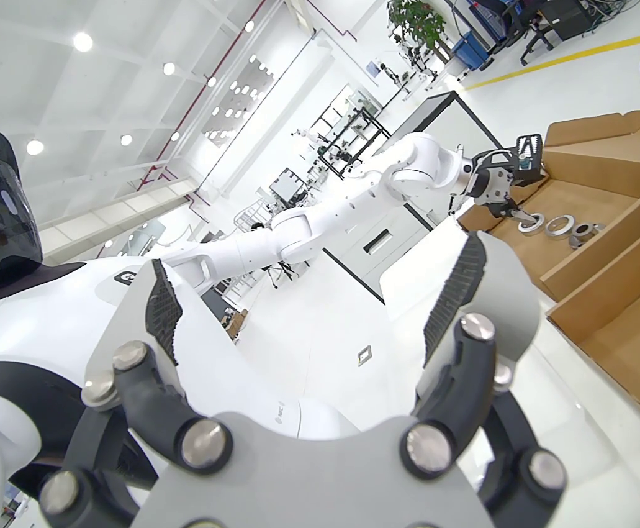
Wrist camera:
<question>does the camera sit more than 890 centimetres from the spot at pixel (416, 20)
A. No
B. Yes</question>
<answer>A</answer>
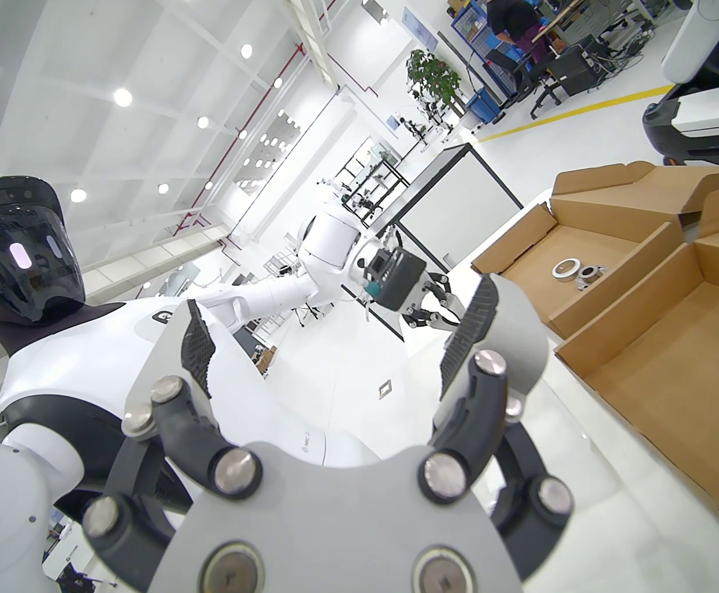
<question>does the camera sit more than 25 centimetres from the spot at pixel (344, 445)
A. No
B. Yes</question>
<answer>B</answer>
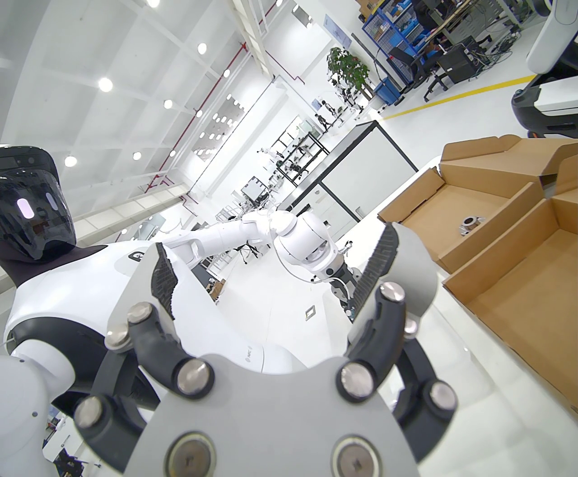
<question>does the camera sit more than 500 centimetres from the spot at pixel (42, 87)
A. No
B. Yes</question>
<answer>A</answer>
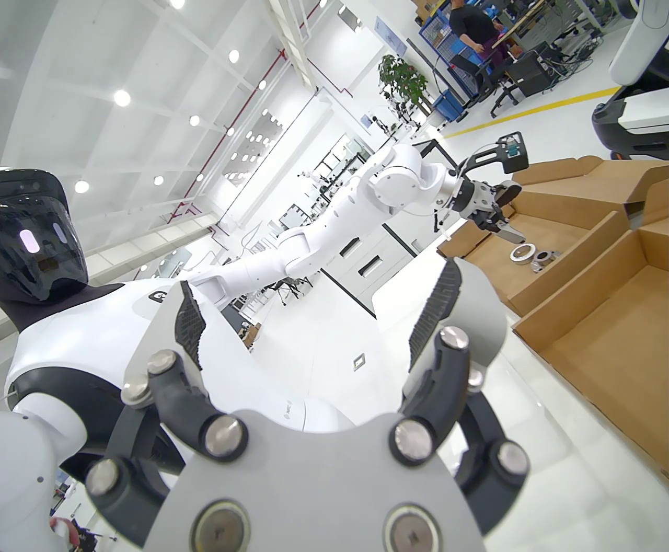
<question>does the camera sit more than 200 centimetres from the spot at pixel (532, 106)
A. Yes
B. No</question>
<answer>A</answer>
